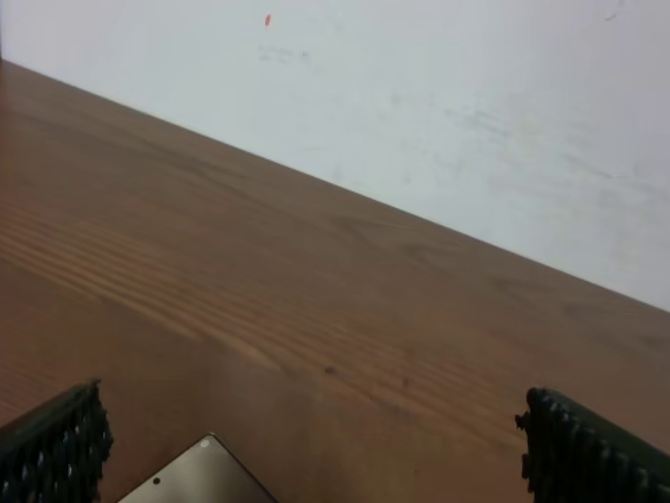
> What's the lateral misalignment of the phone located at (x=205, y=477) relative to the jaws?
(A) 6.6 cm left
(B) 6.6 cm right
(A) 6.6 cm left
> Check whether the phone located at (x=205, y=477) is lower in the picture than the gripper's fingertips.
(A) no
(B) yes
(B) yes
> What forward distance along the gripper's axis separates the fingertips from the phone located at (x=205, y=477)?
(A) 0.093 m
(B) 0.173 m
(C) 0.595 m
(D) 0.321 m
(A) 0.093 m
